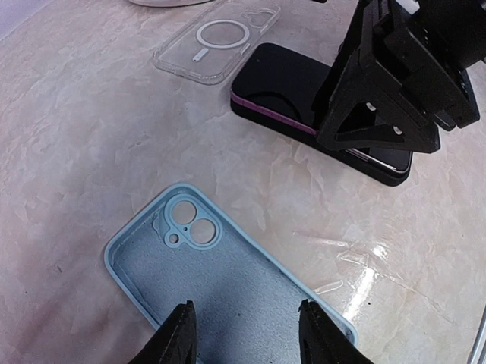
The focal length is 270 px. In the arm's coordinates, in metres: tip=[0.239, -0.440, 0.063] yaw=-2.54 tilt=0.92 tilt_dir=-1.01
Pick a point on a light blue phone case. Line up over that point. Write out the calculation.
Light blue phone case: pixel (247, 299)
Going straight down, the gripper lands at: (242, 312)
Gap right in the image ≈ 0.003 m
Gap up in the image ≈ 0.008 m
Image right, in the arm's axes = (cos(yaw), sin(yaw)) = (cos(-2.54), sin(-2.54)) = (-0.824, -0.566)
Image up, in the arm's axes = (-sin(yaw), cos(yaw)) = (0.566, -0.824)
Move = gap right · image right + gap up · image up = 0.003 · (-0.824, -0.566) + 0.008 · (0.566, -0.824) = (0.002, -0.008) m
Target = tip + move = (0.239, -0.440) + (0.002, -0.008) = (0.241, -0.448) m
Length of the move = √(0.002² + (-0.008)²) = 0.008 m
Already lined up (within 0.02 m)? 0.008 < 0.02, so yes
